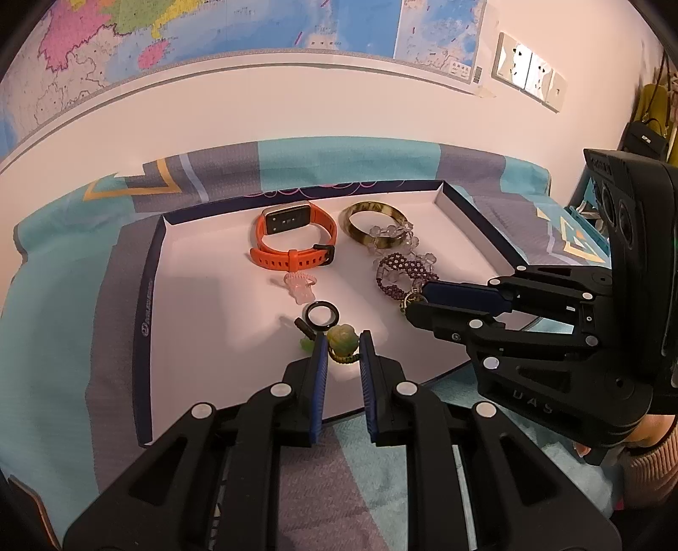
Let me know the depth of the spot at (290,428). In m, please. 0.07 m
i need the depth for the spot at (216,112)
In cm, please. 22 cm
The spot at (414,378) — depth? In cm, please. 15 cm
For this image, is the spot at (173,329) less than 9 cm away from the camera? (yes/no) no
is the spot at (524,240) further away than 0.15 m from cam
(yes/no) yes
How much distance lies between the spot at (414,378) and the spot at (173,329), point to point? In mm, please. 161 mm
